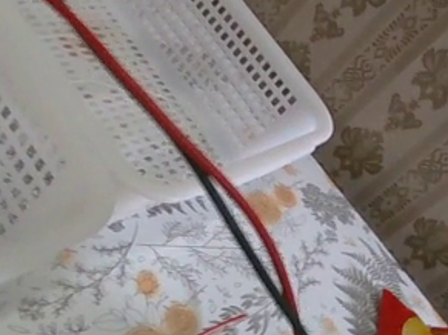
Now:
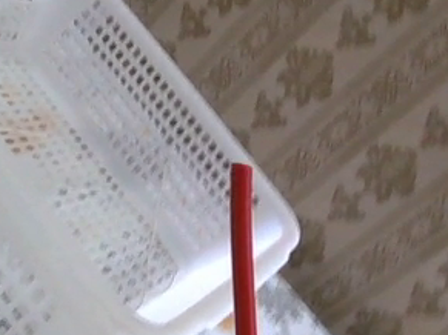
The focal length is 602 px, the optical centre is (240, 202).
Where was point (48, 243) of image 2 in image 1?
[61, 108]
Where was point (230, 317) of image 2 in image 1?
[272, 213]
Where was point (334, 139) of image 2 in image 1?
[390, 46]
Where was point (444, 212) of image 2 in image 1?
out of view
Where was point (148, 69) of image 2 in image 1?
out of view
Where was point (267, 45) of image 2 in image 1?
out of view
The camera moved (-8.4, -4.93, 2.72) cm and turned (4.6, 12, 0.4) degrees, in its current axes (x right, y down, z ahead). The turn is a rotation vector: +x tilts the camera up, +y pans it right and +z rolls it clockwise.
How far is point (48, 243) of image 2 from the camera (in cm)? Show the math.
In image 1: (61, 108)
Lens distortion: small
With the camera's turn undone = (61, 108) rotated by (-4.6, -12, -0.4) degrees = (-86, 153)
Shift in x = -86 - 48 = -134 px
Pixels from centre = -86 - 240 = -326 px
Depth = (focal length * move right - pixels from centre * move ahead) / shift = (602 * (-8.4) - (-326) * 2.72) / (-134) = (-5056.8 - (-886.72)) / (-134) = -4170.08 / (-134) = 31.1 cm
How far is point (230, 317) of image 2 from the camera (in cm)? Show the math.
In image 1: (272, 213)
Lens distortion: small
With the camera's turn undone = (272, 213) rotated by (-4.6, -12, -0.4) degrees = (145, 262)
Shift in x = 145 - 230 = -85 px
Pixels from centre = 145 - 240 = -95 px
Depth = (focal length * move right - pixels from centre * move ahead) / shift = (602 * (-8.4) - (-95) * 2.72) / (-85) = (-5056.8 - (-258.4)) / (-85) = -4798.4 / (-85) = 56.5 cm
